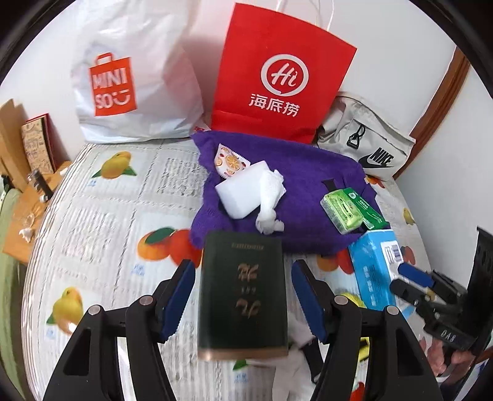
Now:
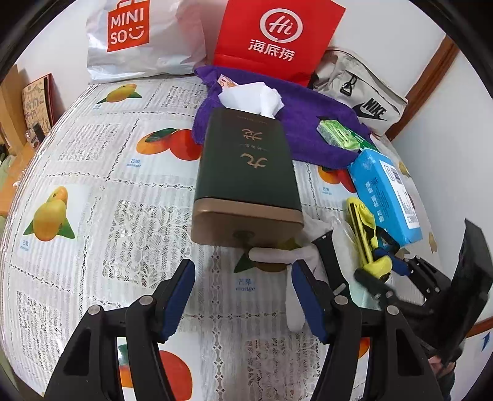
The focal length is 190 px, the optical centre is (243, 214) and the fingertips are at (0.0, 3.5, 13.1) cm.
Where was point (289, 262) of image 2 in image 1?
[277, 364]
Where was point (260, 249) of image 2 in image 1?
[253, 359]
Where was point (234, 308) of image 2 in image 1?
[232, 393]
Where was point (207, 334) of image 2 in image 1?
out of view
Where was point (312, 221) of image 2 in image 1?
[300, 328]
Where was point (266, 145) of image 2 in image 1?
[261, 284]
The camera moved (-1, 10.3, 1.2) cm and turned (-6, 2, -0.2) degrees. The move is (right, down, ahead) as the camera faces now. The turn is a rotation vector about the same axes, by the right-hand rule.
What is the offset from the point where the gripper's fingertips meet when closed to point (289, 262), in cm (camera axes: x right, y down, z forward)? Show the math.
Match in image 1: (277, 364)
Lens distortion: too large to triangulate
Depth ≈ 16.5 cm
Right of the camera ≈ 4.1 cm
Down from the camera ≈ 4.3 cm
From the fingertips = (right, down, depth) - fingertips = (4.1, 4.3, 16.5) - (0.0, 3.5, 13.1) = (4.1, 0.8, 3.4) cm
Is that point where the fingertips would close? no
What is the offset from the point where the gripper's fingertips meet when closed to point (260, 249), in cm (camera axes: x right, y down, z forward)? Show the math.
Match in image 1: (253, 359)
Lens distortion: too large to triangulate
Depth ≈ 16.5 cm
Right of the camera = (x - centre x) * depth / focal length = (260 - 243) * 16.5 / 190 = 1.5 cm
Down from the camera = (y - centre y) * depth / focal length = (249 - 214) * 16.5 / 190 = 3.0 cm
From the fingertips = (right, down, depth) - fingertips = (1.5, 3.0, 16.5) - (0.0, 3.5, 13.1) = (1.5, -0.5, 3.4) cm
Is that point where the fingertips would close? no
